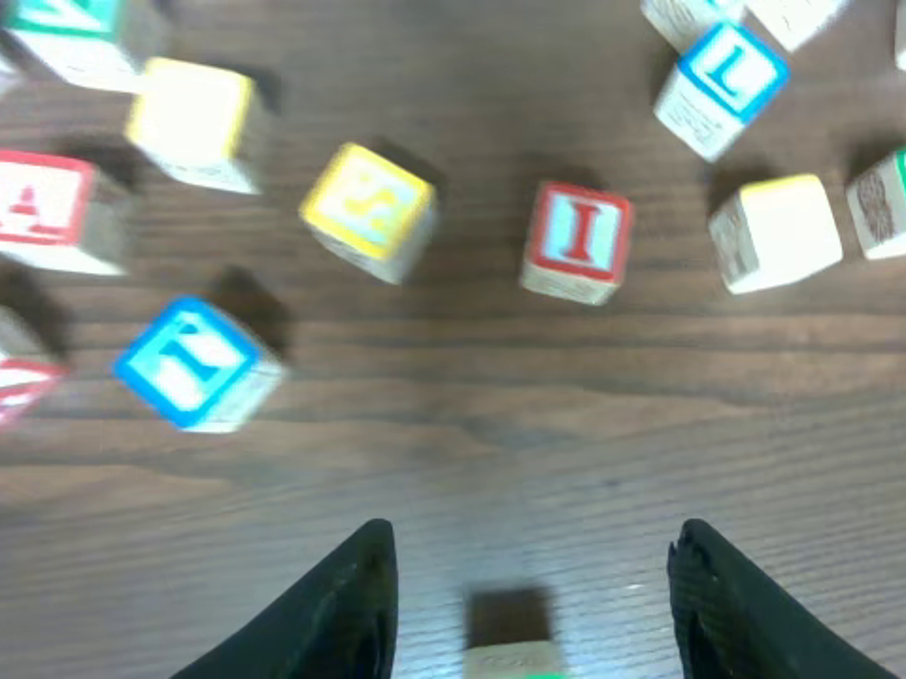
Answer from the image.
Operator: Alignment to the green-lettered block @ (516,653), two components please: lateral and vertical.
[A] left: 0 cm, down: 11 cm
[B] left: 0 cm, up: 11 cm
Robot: [A]
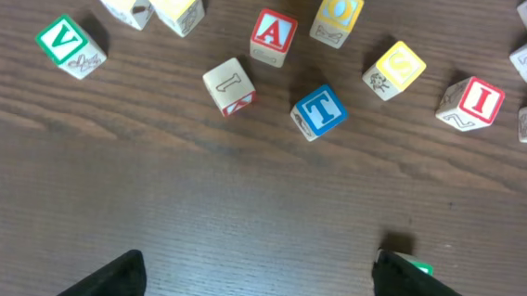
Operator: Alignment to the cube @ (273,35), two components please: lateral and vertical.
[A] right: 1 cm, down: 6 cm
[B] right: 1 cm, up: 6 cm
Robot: [B]
